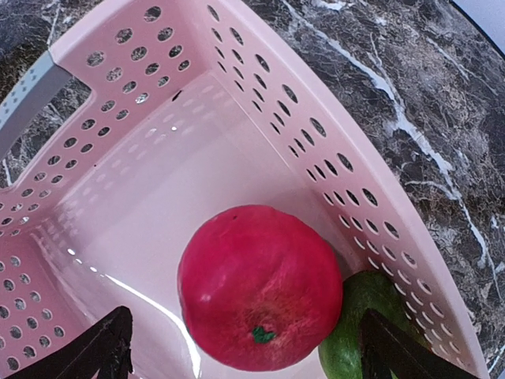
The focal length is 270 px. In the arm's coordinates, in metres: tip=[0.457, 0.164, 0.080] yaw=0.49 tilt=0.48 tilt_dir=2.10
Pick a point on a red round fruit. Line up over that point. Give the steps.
Red round fruit: pixel (260, 279)
Spot straight below the gripper: (246, 327)
Offset right in the image ≈ 0.006 m
Offset up in the image ≈ 0.022 m
Image right, in the arm's axes = (cos(yaw), sin(yaw)) = (cos(0.49), sin(0.49)) = (0.882, 0.471)
Image up, in the arm's axes = (-sin(yaw), cos(yaw)) = (-0.471, 0.882)
Move = offset right * image right + offset up * image up = 0.006 * (0.882, 0.471) + 0.022 * (-0.471, 0.882) = (-0.005, 0.022) m
Target = tip + move = (0.457, 0.164) + (-0.005, 0.022) = (0.452, 0.186) m
Length of the move = sqrt((-0.005)^2 + 0.022^2) = 0.023 m
Lined up before the move (within 0.02 m)? 0.023 >= 0.02, so no
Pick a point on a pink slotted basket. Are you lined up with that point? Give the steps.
Pink slotted basket: pixel (203, 118)
Spot straight below the gripper: (246, 327)
Offset right in the image ≈ -0.026 m
Offset up in the image ≈ 0.096 m
Image right, in the arm's axes = (cos(yaw), sin(yaw)) = (cos(0.49), sin(0.49)) = (0.882, 0.471)
Image up, in the arm's axes = (-sin(yaw), cos(yaw)) = (-0.471, 0.882)
Move = offset right * image right + offset up * image up = -0.026 * (0.882, 0.471) + 0.096 * (-0.471, 0.882) = (-0.068, 0.072) m
Target = tip + move = (0.457, 0.164) + (-0.068, 0.072) = (0.389, 0.236) m
Length of the move = sqrt((-0.068)^2 + 0.072^2) = 0.099 m
Lined up (within 0.02 m)? 0.099 >= 0.02, so no
